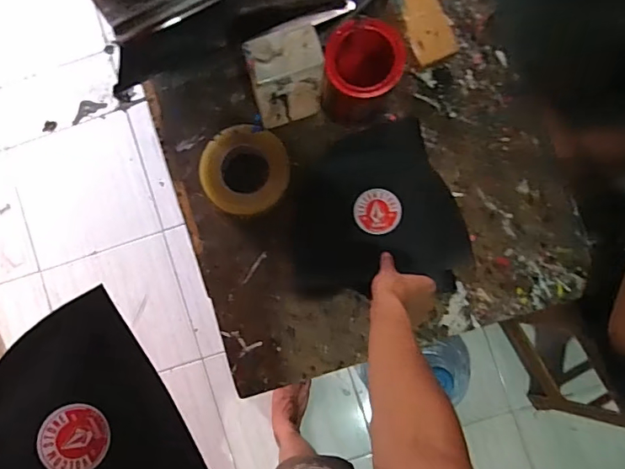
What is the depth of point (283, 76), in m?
0.68
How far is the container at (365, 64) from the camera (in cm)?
74.8
